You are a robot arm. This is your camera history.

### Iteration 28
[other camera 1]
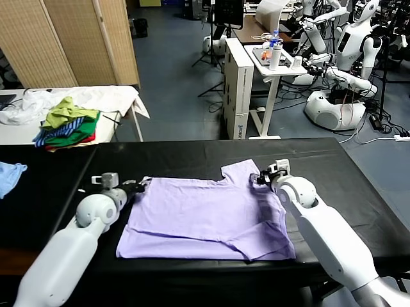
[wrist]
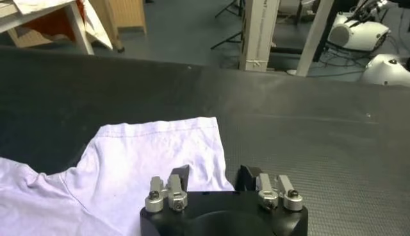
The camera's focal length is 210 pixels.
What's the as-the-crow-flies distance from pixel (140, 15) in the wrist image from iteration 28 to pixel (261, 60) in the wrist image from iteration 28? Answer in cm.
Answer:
181.3cm
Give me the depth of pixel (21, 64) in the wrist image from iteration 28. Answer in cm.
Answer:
39.3cm

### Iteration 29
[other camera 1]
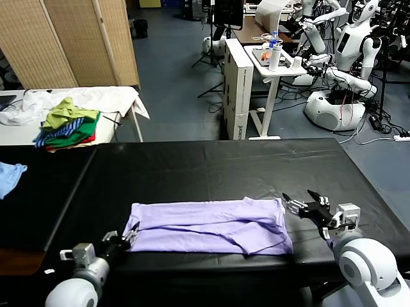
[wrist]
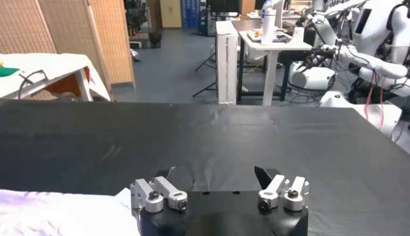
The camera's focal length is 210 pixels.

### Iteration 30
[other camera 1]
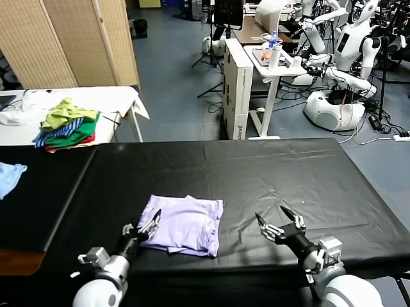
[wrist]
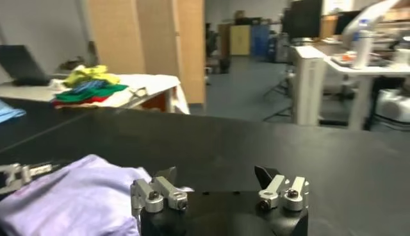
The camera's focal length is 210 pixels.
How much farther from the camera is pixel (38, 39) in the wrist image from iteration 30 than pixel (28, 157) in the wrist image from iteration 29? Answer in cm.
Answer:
308.0cm
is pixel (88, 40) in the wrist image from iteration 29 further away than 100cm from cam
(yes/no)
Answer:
yes
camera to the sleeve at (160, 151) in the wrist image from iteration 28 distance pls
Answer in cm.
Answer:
25.0cm
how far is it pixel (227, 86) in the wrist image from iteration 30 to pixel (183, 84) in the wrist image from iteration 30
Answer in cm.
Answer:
145.3cm
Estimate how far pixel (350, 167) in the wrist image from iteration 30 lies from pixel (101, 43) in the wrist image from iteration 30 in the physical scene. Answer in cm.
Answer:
259.7cm
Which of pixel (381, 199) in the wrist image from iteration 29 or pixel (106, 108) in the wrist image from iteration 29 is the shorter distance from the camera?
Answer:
pixel (381, 199) in the wrist image from iteration 29
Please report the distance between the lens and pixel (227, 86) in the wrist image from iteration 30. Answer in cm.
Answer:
405.8cm
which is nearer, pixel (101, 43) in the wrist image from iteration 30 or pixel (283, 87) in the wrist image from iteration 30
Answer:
pixel (101, 43) in the wrist image from iteration 30
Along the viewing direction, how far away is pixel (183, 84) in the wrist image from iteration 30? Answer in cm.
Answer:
279.8cm
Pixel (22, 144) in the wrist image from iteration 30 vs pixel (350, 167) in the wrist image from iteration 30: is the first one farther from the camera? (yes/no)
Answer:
yes
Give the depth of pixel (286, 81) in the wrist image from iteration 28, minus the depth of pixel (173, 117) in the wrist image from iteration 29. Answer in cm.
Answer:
-20.4cm
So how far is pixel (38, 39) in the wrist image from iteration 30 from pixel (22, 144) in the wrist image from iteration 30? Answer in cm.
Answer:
395.6cm
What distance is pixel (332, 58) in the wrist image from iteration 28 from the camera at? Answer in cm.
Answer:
208.9cm
